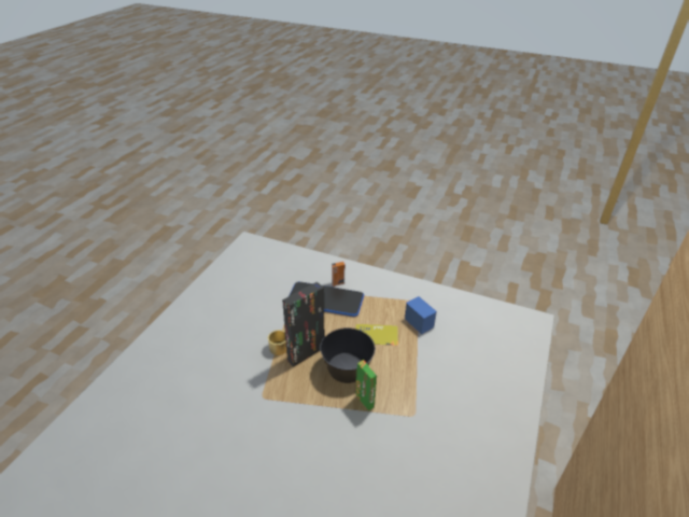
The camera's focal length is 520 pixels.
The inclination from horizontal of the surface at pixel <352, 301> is 0°.
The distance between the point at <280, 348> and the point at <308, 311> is 0.117 m.
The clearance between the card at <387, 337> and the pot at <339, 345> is 0.028 m.
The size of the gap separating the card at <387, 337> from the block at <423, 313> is 0.027 m.
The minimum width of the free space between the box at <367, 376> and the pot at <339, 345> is 0.011 m.
